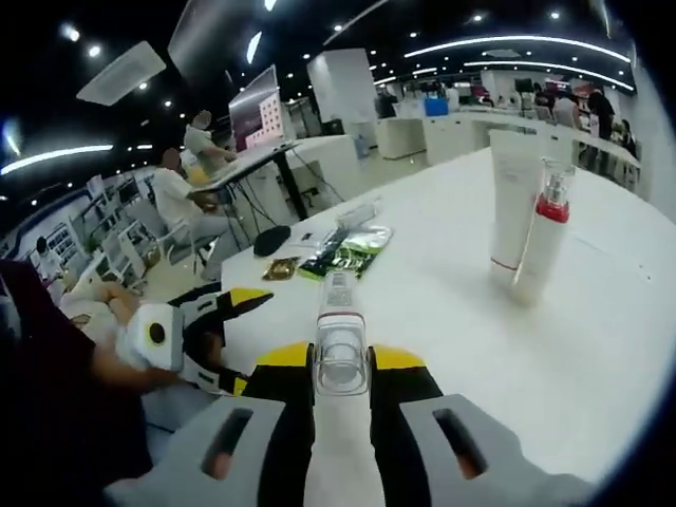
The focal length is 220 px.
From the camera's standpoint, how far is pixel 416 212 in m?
0.448

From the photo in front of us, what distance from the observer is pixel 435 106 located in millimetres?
2255

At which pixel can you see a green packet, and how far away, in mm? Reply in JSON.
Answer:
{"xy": [349, 251], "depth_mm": 377}

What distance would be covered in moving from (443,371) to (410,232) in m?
0.261

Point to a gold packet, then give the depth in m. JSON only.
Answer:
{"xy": [281, 269], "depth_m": 0.391}

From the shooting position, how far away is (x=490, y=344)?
18.8 centimetres

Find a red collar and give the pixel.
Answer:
(551, 209)

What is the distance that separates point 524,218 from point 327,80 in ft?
15.342

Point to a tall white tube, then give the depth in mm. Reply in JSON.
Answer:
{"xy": [512, 206], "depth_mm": 177}

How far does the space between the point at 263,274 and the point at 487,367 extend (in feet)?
1.247

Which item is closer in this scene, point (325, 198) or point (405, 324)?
point (405, 324)

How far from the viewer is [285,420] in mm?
54

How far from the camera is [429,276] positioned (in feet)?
0.990

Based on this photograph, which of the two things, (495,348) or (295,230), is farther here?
(295,230)

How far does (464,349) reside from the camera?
0.647 feet

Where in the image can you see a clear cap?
(341, 355)

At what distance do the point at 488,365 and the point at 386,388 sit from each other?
18.0 centimetres

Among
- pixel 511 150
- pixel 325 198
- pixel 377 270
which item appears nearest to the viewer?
pixel 511 150

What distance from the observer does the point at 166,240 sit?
125.3cm

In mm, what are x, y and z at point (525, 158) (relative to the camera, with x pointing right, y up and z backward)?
(172, 84, -144)

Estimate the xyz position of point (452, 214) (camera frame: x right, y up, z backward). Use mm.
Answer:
(224, 68, -412)

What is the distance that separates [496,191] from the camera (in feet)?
0.624

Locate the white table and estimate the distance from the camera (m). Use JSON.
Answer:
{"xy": [454, 338], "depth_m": 0.212}
